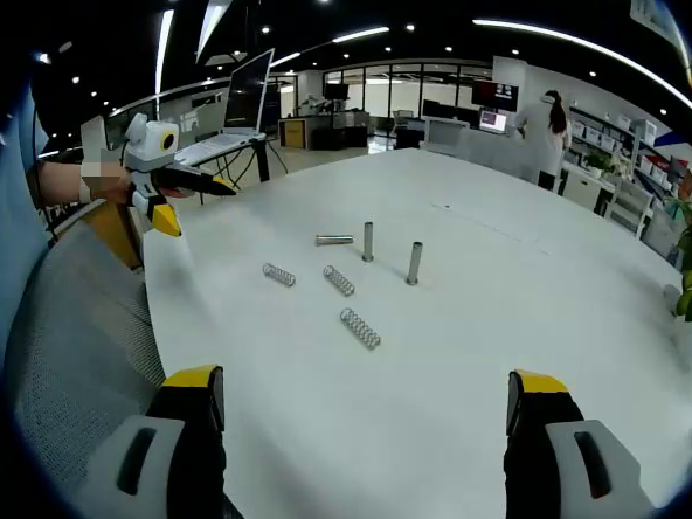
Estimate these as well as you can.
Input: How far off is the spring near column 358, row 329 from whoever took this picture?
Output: roughly 9.8 inches
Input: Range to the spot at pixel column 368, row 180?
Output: roughly 26.4 inches
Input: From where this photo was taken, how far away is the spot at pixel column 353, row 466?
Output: roughly 5.5 inches
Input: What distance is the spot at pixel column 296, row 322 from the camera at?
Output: roughly 10.6 inches
